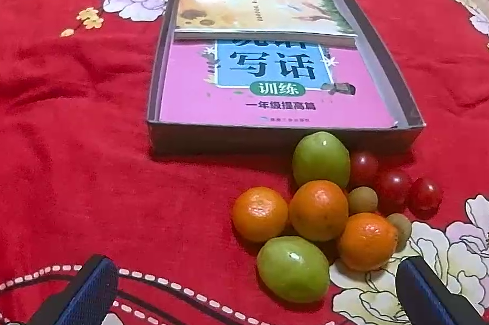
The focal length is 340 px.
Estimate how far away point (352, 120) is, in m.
0.298
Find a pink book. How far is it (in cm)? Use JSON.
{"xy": [277, 94], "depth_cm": 30.4}
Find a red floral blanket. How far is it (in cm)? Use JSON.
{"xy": [12, 127], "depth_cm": 25.1}
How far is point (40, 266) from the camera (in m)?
0.194
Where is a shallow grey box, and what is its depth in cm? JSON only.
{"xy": [283, 140], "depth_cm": 25.3}
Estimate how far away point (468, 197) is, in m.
0.257
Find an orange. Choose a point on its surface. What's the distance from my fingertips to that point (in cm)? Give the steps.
Where the fingertips would meet: at (259, 249), depth ≈ 13.1 cm
Orange: at (367, 241), depth ≈ 21.2 cm
Forward = object depth - fingertip depth = 21.2 - 13.1 = 8.1 cm
Right of the fingertips ≈ 7.2 cm
Down from the fingertips ≈ 1.8 cm
Total distance = √(forward² + right² + down²) = √(8.1² + 7.2² + 1.8²) = 11.0 cm
